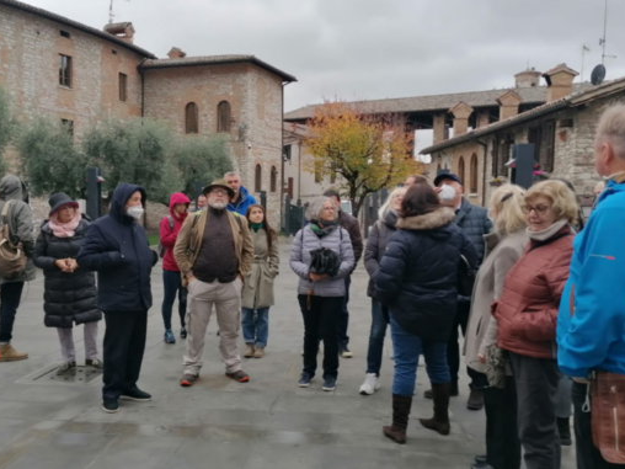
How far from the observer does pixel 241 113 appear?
112ft

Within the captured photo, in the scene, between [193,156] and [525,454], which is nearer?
[525,454]

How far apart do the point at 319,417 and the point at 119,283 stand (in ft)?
6.26

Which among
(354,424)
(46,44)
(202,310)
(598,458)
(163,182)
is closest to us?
(598,458)

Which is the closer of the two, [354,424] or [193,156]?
[354,424]

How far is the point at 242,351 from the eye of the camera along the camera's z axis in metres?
6.63

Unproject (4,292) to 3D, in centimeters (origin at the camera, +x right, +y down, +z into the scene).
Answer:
(-318, 60, 590)

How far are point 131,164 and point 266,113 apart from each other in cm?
1489

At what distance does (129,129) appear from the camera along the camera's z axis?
23.1 metres

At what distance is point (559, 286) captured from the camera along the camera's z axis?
294 centimetres

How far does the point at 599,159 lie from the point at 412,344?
2163mm

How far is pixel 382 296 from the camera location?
162 inches

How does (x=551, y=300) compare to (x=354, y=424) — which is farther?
(x=354, y=424)

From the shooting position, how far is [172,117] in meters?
35.0

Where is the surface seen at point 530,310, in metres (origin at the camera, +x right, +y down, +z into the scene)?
(1.11, 0.39, 3.04)

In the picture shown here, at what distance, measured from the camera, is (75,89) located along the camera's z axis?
29.8 m

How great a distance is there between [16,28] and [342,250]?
2668 cm

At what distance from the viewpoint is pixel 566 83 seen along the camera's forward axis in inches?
1080

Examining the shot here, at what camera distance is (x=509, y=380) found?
3464 millimetres

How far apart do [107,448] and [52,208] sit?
8.12ft

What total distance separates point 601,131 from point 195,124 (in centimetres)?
3450

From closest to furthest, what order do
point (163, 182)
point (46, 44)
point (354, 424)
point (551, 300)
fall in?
1. point (551, 300)
2. point (354, 424)
3. point (163, 182)
4. point (46, 44)

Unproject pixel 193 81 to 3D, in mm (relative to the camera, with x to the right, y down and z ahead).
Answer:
(-7123, -9141, 34728)
